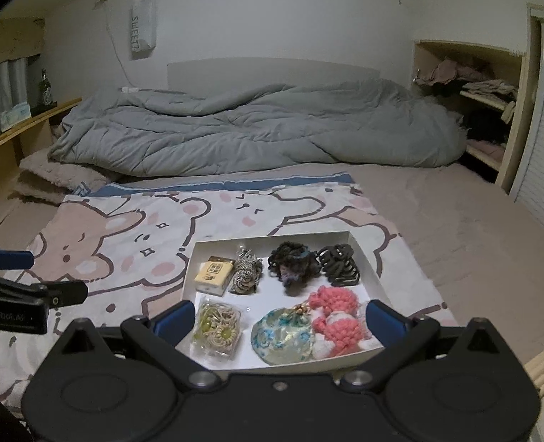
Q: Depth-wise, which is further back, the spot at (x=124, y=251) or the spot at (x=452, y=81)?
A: The spot at (x=452, y=81).
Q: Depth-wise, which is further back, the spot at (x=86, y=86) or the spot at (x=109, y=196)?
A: The spot at (x=86, y=86).
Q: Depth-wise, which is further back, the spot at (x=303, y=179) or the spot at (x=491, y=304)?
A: The spot at (x=303, y=179).
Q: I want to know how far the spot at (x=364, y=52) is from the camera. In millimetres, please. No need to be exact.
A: 1233mm.
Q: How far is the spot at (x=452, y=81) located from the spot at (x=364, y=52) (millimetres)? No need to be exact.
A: 521mm.
